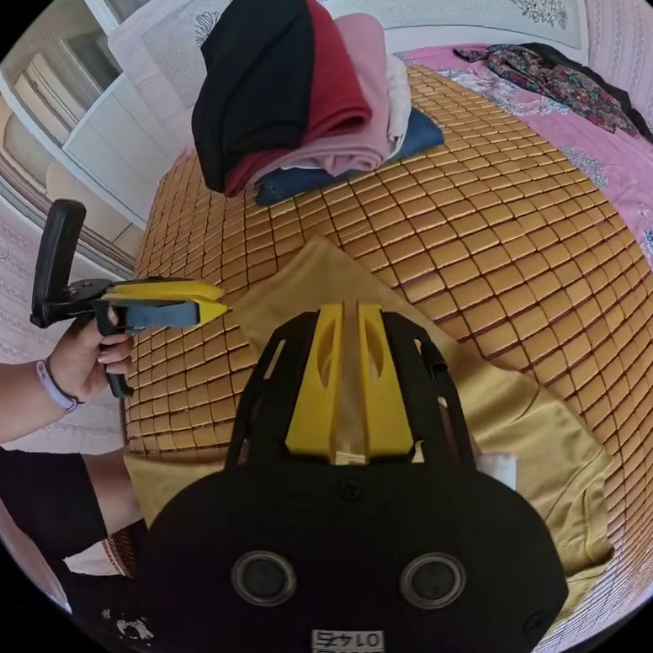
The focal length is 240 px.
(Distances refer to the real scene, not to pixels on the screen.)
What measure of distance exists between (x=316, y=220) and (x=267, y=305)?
0.113 meters

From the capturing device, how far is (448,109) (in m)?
0.254

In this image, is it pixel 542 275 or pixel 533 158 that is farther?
pixel 533 158

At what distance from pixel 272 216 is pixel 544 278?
0.316m

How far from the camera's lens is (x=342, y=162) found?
21.0cm

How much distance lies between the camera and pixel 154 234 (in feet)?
1.290

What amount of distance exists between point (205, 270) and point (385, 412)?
30.2cm

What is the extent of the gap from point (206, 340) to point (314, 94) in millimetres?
281

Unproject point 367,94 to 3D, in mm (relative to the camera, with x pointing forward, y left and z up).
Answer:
(164, -35, 234)

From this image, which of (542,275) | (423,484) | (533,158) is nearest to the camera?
(423,484)

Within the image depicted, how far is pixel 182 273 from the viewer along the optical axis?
0.309m

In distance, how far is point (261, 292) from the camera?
0.247m

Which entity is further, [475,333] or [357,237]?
[357,237]

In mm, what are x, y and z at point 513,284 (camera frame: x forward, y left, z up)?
(165, -166, 35)

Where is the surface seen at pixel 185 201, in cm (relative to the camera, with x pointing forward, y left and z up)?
(38.5, 28.8, 23.8)

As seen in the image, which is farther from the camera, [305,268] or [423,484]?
[305,268]

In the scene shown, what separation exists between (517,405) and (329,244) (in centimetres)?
23.2

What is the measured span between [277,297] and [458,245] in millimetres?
187

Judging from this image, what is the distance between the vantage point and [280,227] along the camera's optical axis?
0.270 meters

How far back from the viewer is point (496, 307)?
0.547 ft

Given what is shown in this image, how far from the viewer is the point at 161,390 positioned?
262 millimetres

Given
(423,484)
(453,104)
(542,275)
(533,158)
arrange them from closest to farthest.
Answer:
(423,484), (542,275), (533,158), (453,104)

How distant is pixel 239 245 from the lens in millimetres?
282
